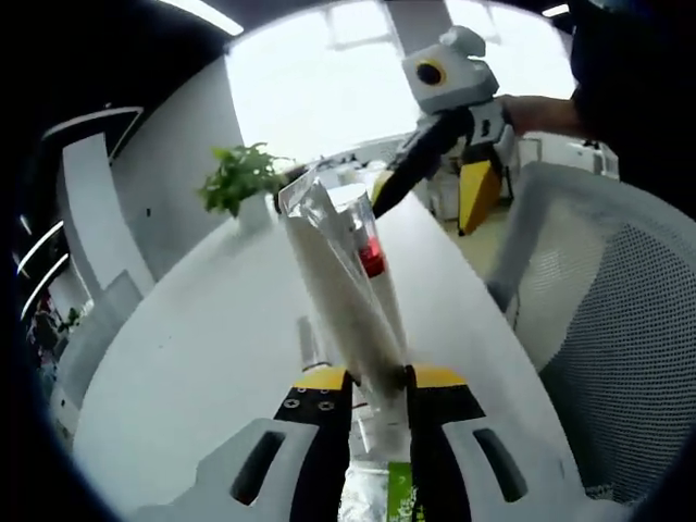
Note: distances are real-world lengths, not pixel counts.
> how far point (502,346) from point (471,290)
3.6 inches
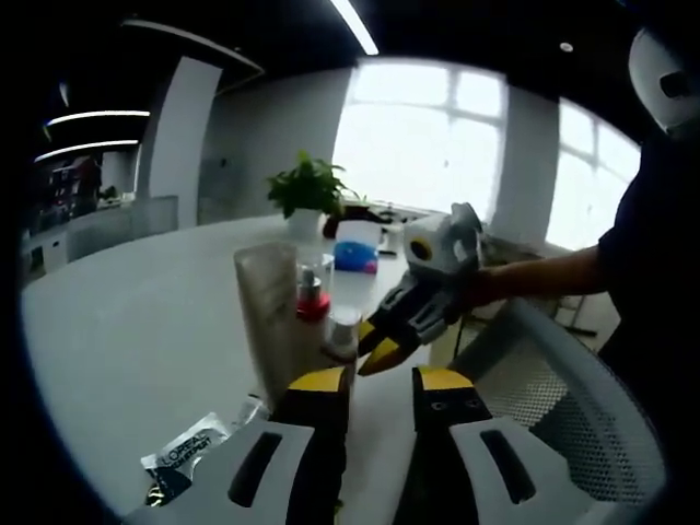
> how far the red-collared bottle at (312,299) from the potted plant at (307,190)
31.6 inches
